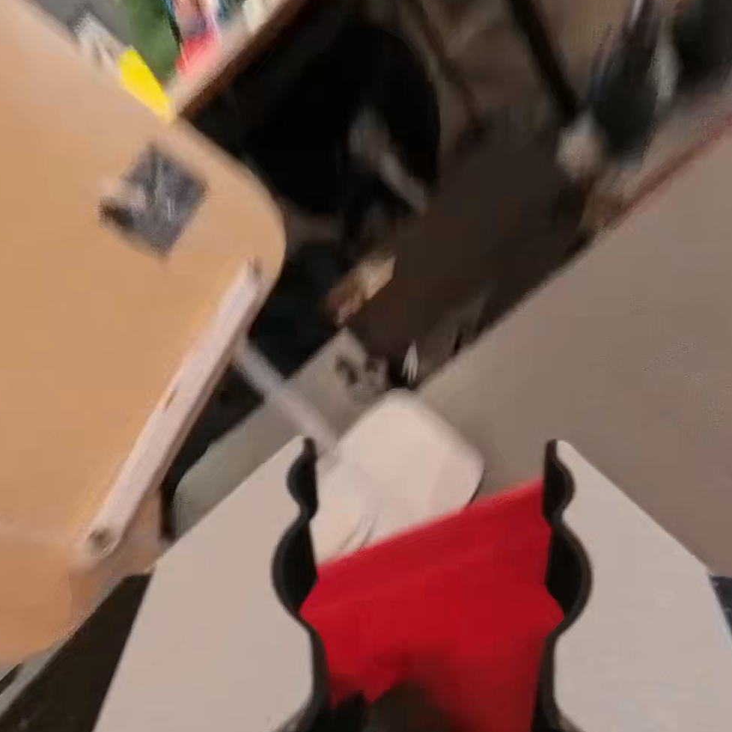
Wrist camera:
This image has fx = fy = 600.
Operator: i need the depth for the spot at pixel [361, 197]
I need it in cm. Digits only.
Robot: 215.9
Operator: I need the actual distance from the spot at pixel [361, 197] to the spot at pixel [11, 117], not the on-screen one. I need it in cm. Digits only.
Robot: 181.8
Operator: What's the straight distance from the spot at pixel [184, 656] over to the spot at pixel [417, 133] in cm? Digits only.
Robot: 228.0
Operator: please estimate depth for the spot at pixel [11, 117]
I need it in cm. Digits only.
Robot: 39.4
